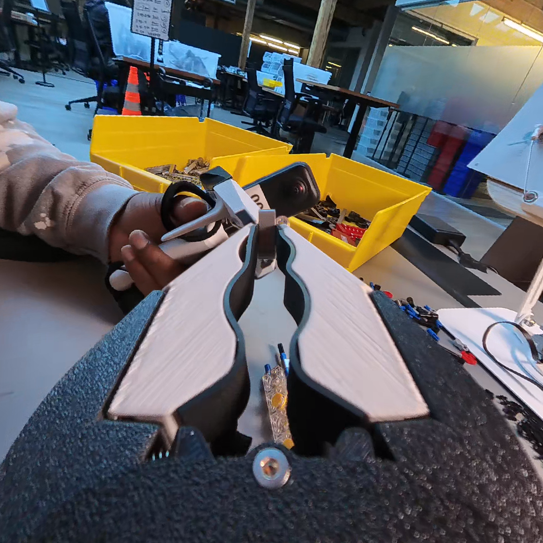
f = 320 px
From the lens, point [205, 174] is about 23 centimetres away.
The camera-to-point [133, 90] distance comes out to 238 centimetres.
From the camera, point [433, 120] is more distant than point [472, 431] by 475 centimetres.
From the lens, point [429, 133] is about 492 centimetres away.
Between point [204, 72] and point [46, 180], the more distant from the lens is point [204, 72].
